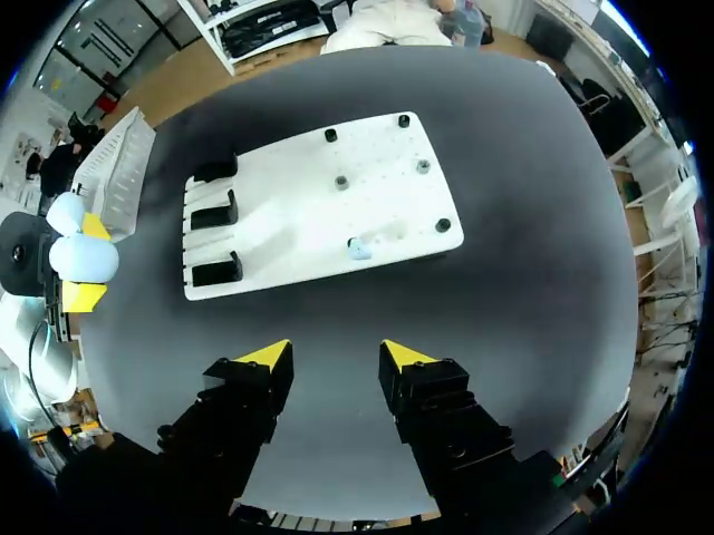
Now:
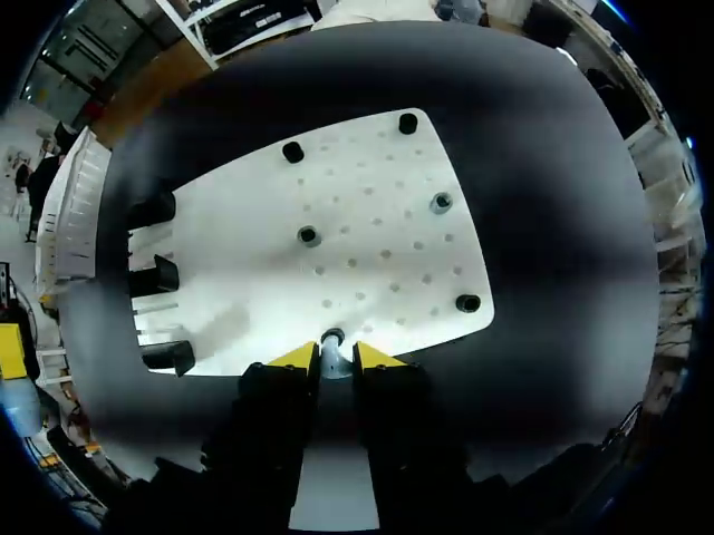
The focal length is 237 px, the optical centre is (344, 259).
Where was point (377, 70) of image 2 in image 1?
[386, 85]
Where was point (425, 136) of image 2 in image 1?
[415, 129]
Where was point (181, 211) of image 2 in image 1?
[242, 169]
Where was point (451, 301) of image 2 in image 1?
[432, 226]
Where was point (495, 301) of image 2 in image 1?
[464, 229]
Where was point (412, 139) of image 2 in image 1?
[406, 131]
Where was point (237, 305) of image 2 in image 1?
[289, 227]
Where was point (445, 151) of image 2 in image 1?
[428, 138]
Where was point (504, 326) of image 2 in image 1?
[473, 249]
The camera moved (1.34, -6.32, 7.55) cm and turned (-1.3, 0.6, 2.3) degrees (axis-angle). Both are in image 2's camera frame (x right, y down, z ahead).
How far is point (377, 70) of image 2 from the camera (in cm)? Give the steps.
Match in image 1: (386, 85)
Lens distortion: too large to triangulate
Depth by eye ≈ 15.9 cm
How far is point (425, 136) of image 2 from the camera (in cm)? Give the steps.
Match in image 1: (415, 129)
Lens distortion: too large to triangulate
Depth by eye ≈ 14.1 cm
